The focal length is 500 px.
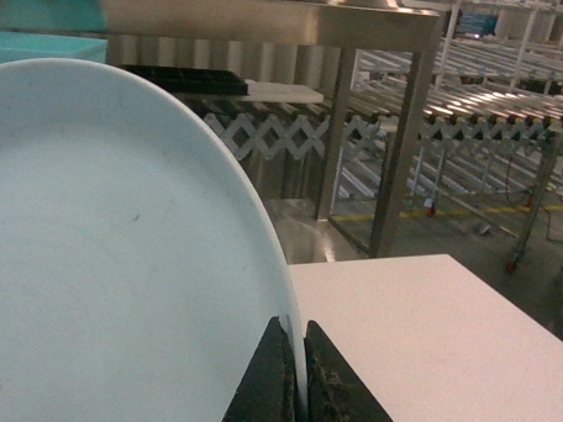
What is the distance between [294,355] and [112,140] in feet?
0.260

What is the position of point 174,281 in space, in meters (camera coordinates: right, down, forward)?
(-0.026, 0.018, 0.120)

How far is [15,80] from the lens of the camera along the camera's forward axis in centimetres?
13.1

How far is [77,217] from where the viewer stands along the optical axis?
0.132m

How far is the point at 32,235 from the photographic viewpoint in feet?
0.439

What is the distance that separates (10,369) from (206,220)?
68mm

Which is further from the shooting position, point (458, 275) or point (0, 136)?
point (458, 275)

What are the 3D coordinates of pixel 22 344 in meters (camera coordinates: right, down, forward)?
(-0.069, 0.036, 0.126)

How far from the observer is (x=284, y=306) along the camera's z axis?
9.4 centimetres

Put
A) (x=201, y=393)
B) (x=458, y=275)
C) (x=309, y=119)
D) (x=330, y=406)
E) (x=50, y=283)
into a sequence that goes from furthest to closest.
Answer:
(x=309, y=119), (x=458, y=275), (x=50, y=283), (x=201, y=393), (x=330, y=406)

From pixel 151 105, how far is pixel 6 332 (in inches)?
2.87

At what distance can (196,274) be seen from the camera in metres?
0.118

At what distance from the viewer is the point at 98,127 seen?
0.133 meters

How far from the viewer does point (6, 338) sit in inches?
5.01

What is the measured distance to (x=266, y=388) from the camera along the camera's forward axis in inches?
3.03

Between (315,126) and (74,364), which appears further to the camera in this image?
(315,126)

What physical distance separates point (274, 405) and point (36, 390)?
3.14 inches

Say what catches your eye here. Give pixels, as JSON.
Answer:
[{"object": "stainless-steel shelf", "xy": [251, 8]}]
